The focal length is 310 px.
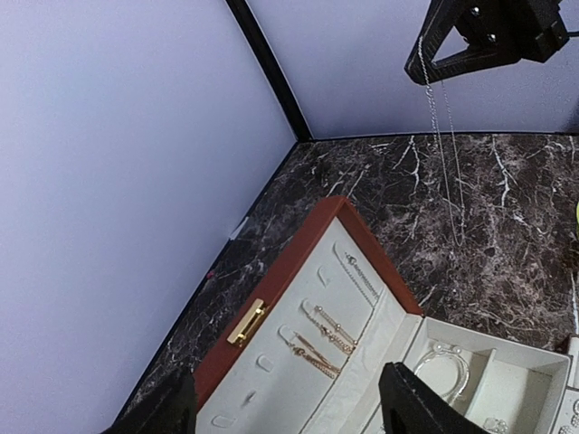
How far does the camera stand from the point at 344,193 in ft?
1.882

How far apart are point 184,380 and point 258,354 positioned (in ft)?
0.410

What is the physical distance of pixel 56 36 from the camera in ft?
1.087

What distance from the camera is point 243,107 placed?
26.28 inches

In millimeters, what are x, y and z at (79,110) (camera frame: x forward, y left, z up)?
(385, 310, 164)

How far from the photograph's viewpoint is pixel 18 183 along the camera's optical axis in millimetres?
322

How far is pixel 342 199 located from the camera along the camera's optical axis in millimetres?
224

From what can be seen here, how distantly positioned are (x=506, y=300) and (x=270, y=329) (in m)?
0.302

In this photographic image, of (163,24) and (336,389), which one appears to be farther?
(163,24)

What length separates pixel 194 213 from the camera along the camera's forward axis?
0.581 metres

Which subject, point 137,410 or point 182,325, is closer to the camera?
point 137,410

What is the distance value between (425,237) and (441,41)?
321mm

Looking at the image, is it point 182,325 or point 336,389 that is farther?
point 182,325

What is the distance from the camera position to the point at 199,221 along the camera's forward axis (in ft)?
1.939

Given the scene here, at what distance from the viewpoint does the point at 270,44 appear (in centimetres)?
68.5

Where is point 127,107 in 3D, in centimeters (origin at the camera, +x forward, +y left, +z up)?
(45.1, 25.8, 18.5)

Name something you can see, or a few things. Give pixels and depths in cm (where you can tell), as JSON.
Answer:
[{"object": "thin silvery chain", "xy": [437, 127]}, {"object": "raised lid", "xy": [298, 244], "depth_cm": 21.5}]

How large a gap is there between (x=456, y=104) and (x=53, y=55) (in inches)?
30.17
